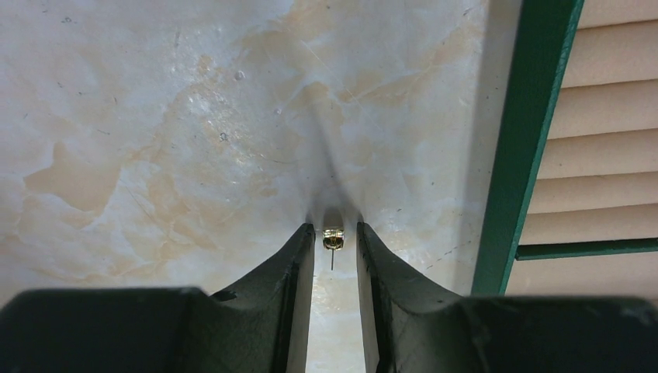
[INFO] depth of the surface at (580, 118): 0.100 m
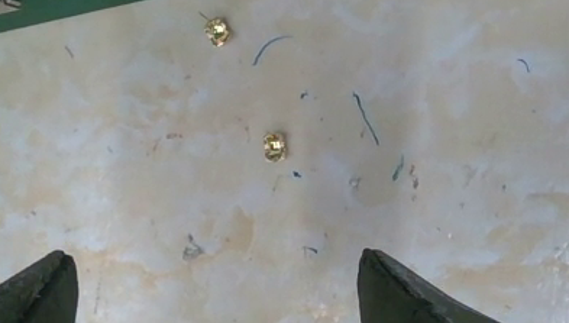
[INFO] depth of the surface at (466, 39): 0.266 m
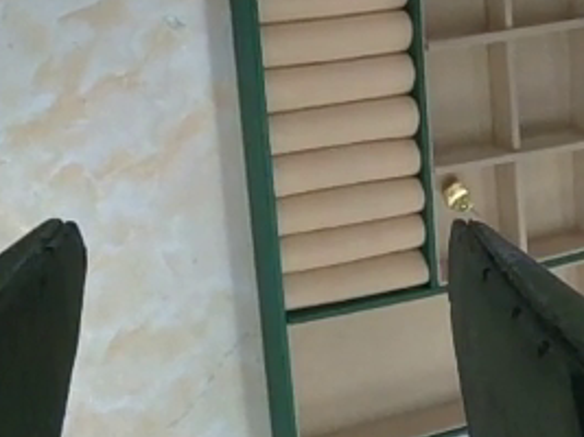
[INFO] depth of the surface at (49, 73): 0.337 m
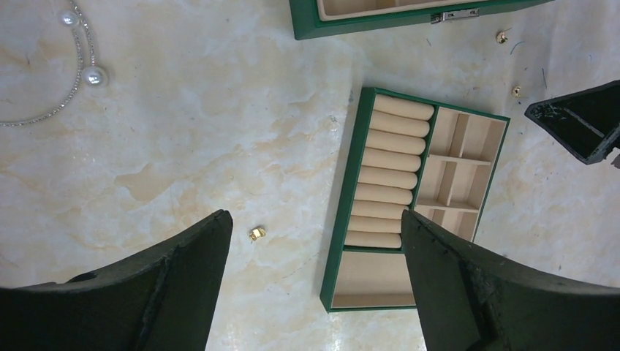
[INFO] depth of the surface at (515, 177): 0.365 m
